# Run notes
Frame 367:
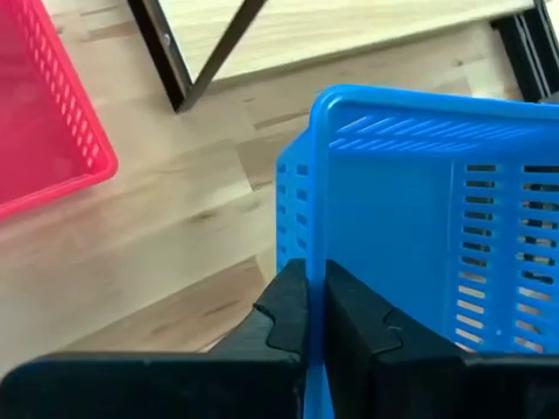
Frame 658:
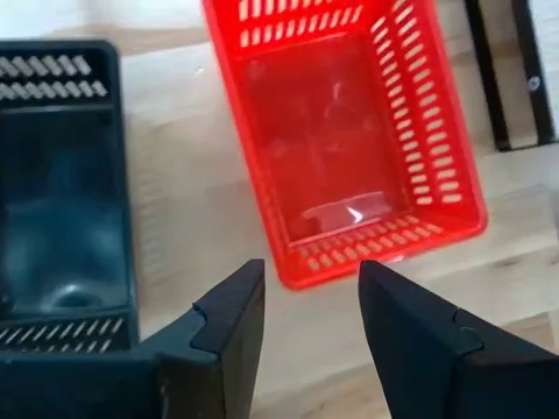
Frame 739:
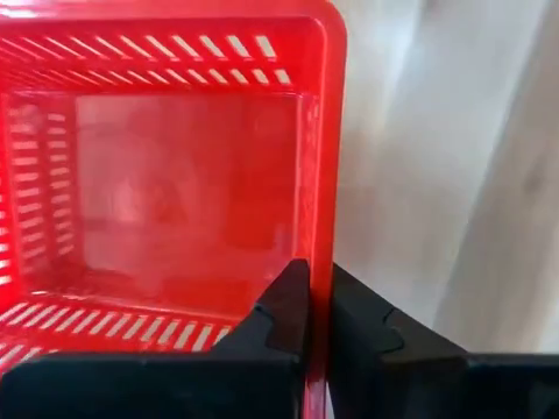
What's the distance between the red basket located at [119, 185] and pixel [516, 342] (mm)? 186
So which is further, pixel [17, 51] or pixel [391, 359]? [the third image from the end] pixel [17, 51]
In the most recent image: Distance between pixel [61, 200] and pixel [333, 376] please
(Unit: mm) 151
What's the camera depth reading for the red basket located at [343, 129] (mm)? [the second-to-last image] 243
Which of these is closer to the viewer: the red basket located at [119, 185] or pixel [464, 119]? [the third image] pixel [464, 119]
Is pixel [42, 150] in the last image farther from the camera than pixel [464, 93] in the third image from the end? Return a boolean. False
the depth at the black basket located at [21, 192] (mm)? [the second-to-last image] 224
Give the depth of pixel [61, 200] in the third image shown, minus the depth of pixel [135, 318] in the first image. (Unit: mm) -72
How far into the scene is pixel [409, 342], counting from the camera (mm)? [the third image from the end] 61
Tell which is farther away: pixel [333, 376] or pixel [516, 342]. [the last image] pixel [516, 342]
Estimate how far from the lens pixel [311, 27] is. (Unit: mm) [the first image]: 278
